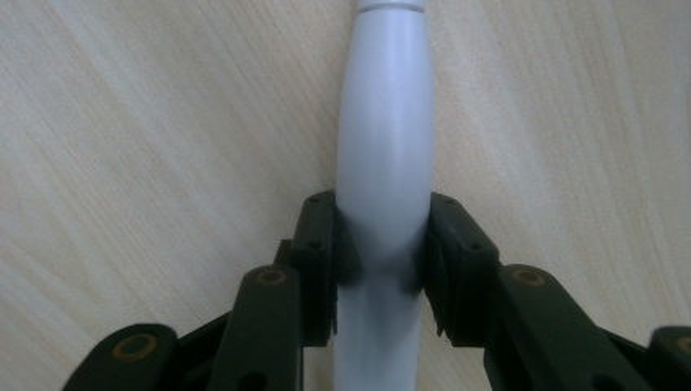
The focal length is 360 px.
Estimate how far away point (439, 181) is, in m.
0.114
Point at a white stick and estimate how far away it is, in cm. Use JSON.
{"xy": [387, 111], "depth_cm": 7.9}
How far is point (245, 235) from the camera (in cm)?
11.6
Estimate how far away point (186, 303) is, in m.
0.122
